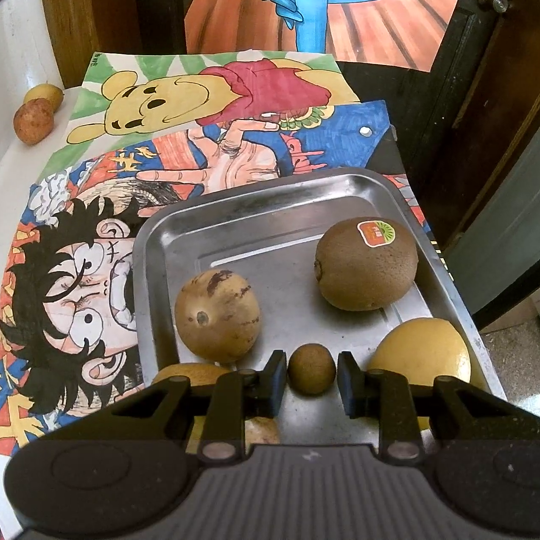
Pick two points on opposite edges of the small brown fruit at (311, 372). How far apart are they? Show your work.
Actual size ≈ 2.7 cm
Opposite edges: (311, 343), (311, 395)
Apparent size = 395 - 343 = 52 px
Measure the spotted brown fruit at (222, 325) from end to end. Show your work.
Actual size ≈ 4.9 cm
Opposite edges: (197, 275), (239, 359)
Apparent size = √((239 - 197)² + (359 - 275)²) = 94 px
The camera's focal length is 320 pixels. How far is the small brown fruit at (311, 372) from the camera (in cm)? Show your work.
Depth = focal length · actual size / apparent size = 320 · 2.7 / 52 = 16.6 cm
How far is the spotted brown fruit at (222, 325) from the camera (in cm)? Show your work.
Depth = focal length · actual size / apparent size = 320 · 4.9 / 94 = 16.7 cm
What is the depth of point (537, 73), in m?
0.432
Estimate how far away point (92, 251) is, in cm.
20.0
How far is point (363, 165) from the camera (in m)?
0.253
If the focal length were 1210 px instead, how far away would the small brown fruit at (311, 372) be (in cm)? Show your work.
Depth = focal length · actual size / apparent size = 1210 · 2.7 / 52 = 62.8 cm
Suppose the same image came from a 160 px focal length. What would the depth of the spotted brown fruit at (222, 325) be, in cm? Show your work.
Depth = focal length · actual size / apparent size = 160 · 4.9 / 94 = 8.3 cm
